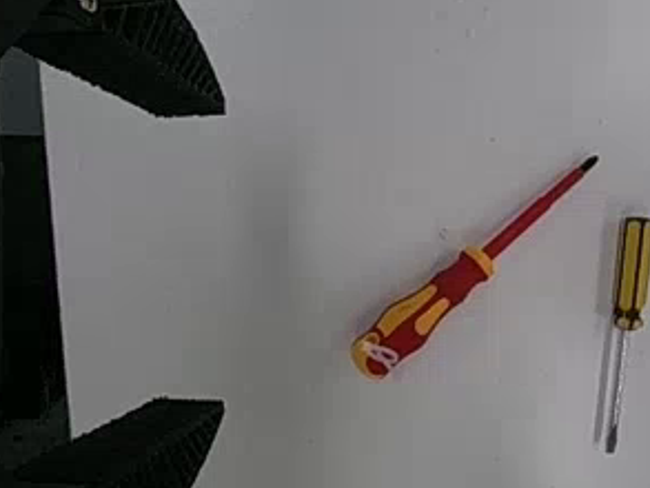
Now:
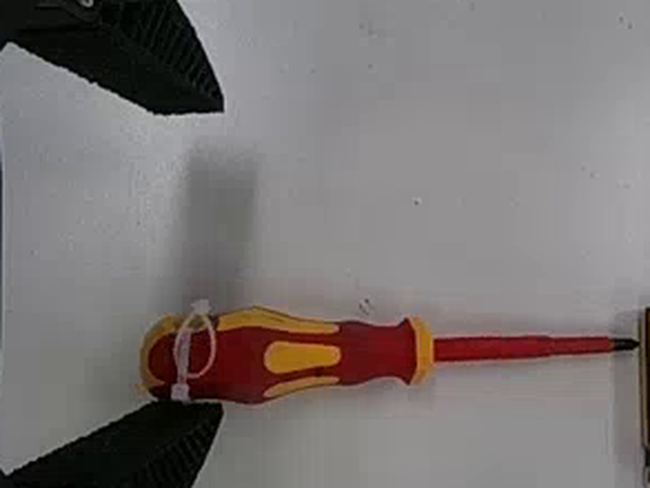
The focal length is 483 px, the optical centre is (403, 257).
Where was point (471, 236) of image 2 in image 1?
[511, 177]
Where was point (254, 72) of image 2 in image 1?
[354, 67]
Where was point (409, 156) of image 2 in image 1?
[469, 122]
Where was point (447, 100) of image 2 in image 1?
[496, 73]
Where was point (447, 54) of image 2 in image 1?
[496, 31]
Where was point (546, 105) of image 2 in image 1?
[570, 66]
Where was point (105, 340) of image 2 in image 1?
[287, 271]
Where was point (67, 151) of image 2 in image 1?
[237, 148]
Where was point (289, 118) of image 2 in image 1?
[383, 102]
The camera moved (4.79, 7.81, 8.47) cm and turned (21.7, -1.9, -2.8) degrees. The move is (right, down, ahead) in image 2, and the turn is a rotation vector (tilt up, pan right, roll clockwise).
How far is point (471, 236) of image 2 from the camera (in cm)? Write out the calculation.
Match in image 1: (511, 177)
Lens distortion: small
With the camera's turn undone = (511, 177) rotated by (-21.7, 1.9, 2.8) degrees = (529, 368)
Parallax in y = 368 - 236 = 132 px
Pixels from centre = 368 - 257 = 111 px
Depth = (focal length × move down - pixels from centre × move ahead) / parallax = (483 × 7.81 - 111 × 8.47) / 132 = (3772.23 - 940.17) / 132 = 2832.06 / 132 = 21.5 cm
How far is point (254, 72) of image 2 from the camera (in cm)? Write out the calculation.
Match in image 1: (354, 67)
Lens distortion: small
With the camera's turn undone = (354, 67) rotated by (-21.7, 1.9, 2.8) degrees = (378, 257)
Parallax in y = 257 - 72 = 185 px
Pixels from centre = 257 - 257 = 0 px
Depth = (focal length × move down - pixels from centre × move ahead) / parallax = (483 × 7.81 - 0 × 8.47) / 185 = (3772.23 - 0) / 185 = 3772.23 / 185 = 20.4 cm
